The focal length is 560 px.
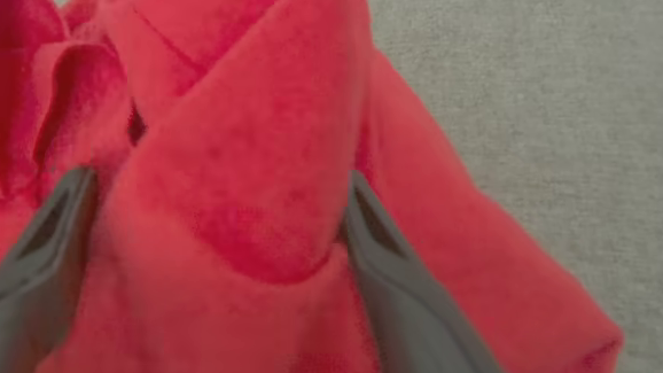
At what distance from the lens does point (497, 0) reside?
234 mm

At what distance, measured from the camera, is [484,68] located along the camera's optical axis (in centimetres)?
21.1

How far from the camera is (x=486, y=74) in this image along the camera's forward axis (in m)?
0.209

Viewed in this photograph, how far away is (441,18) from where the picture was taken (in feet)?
0.750

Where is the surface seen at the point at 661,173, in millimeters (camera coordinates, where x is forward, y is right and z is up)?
(185, 95, 4)

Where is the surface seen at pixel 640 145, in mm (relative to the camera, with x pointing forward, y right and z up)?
(191, 92, 13)

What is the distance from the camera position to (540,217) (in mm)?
176

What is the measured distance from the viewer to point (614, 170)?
18.6cm

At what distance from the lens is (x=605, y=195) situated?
0.180m

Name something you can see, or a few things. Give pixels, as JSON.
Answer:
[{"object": "garment", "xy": [224, 17]}]

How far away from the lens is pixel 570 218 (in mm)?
176
